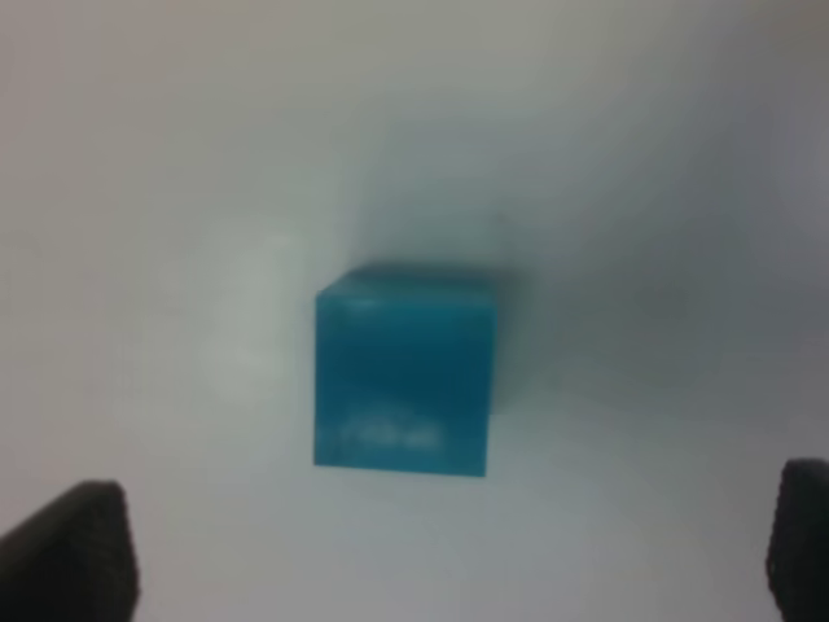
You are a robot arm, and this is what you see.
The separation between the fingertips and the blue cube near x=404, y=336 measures 60 millimetres.
